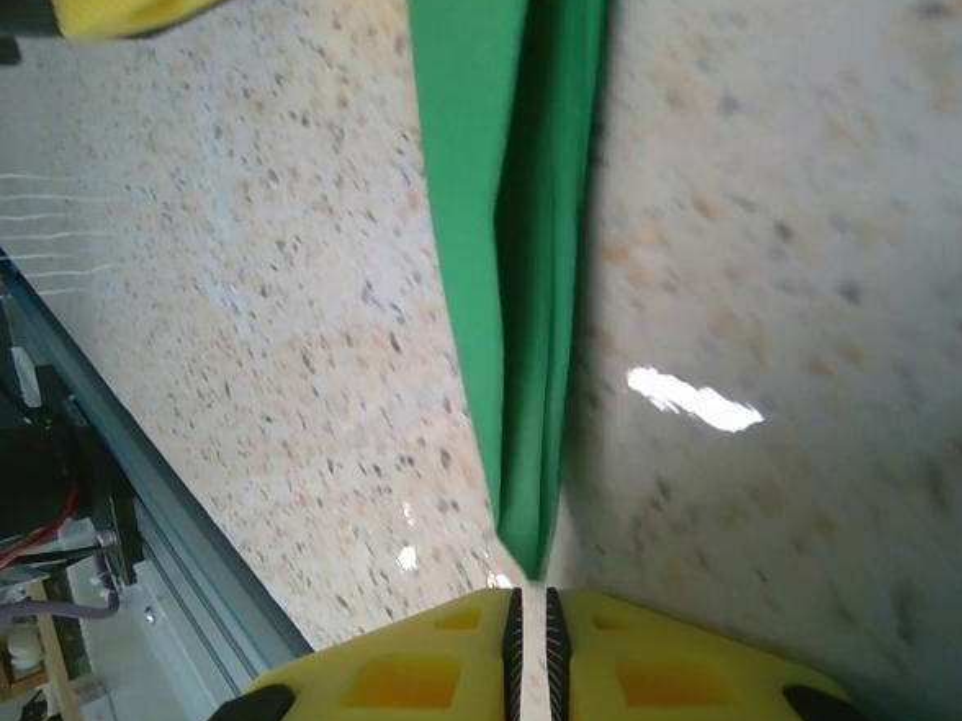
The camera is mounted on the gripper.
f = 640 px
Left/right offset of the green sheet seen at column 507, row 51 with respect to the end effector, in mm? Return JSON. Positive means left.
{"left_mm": 4}
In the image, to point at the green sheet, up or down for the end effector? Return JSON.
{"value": "up"}
